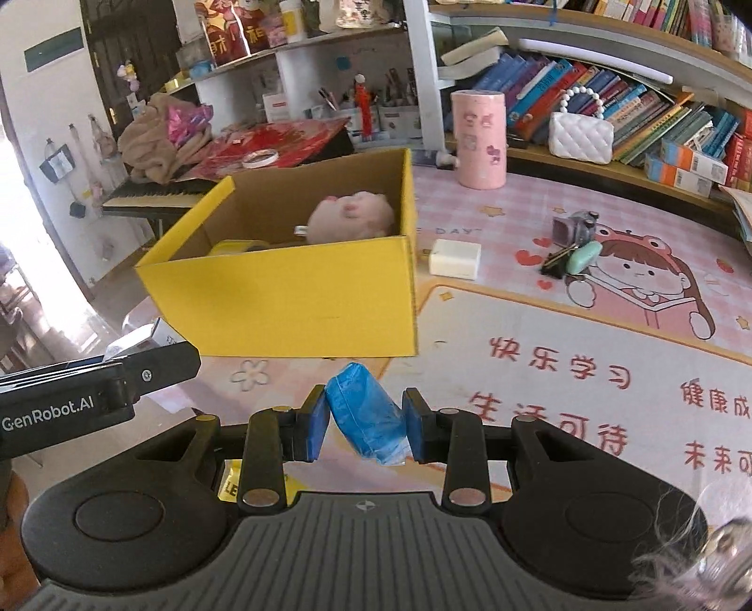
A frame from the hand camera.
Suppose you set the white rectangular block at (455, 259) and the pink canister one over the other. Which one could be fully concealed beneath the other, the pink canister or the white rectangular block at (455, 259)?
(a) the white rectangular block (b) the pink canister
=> (a)
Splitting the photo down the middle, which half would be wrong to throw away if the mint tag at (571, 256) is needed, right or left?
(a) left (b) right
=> (b)
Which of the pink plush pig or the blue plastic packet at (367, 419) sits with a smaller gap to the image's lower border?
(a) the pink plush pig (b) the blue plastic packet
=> (b)
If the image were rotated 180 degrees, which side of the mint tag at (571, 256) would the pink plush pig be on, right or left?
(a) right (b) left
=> (a)
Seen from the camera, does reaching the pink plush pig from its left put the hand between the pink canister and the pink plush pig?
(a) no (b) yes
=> (a)
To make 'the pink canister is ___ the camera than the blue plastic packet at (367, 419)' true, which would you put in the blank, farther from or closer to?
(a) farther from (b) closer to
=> (a)
